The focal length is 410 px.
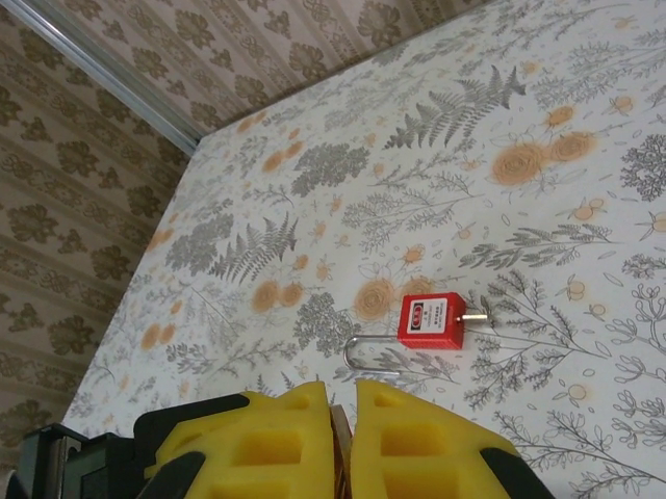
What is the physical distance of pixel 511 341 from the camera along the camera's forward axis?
0.920 ft

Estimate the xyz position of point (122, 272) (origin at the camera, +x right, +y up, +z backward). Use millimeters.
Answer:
(-405, -45, -764)

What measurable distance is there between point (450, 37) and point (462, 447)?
1.805ft

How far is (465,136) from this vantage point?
40.6cm

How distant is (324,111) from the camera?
59.9cm

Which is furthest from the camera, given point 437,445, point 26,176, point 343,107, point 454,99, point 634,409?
point 26,176

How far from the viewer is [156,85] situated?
80.7 cm

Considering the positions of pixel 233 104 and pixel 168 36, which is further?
pixel 233 104

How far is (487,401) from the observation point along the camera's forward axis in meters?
0.27

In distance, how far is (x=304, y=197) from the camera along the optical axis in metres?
0.52

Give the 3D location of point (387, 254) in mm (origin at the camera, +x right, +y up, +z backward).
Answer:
(49, -5, -387)

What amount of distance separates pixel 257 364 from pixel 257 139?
1.341ft

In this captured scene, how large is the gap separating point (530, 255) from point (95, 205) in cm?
73.7

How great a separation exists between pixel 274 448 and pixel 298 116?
62.1 cm

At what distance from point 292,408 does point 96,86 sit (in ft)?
2.91

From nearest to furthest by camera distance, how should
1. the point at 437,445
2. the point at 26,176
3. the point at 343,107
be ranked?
the point at 437,445
the point at 343,107
the point at 26,176

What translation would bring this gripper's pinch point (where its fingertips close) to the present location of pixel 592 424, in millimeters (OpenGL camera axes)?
(146, -65, -138)

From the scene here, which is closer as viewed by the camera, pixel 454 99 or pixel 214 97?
pixel 454 99

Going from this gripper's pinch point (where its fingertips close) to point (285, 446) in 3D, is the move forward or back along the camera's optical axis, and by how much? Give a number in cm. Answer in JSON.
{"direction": "back", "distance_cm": 2.2}

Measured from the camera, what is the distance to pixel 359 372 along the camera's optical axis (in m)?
0.34

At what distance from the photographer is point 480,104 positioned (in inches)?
16.43

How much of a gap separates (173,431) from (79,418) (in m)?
0.55

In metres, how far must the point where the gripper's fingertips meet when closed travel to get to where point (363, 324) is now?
0.27

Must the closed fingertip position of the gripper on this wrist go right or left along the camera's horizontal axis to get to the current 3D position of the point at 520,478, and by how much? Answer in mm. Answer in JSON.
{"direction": "right", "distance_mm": 24}

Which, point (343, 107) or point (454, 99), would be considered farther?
point (343, 107)

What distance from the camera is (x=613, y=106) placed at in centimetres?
32.6

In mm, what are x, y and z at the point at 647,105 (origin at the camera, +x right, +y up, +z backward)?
(240, 111, -310)
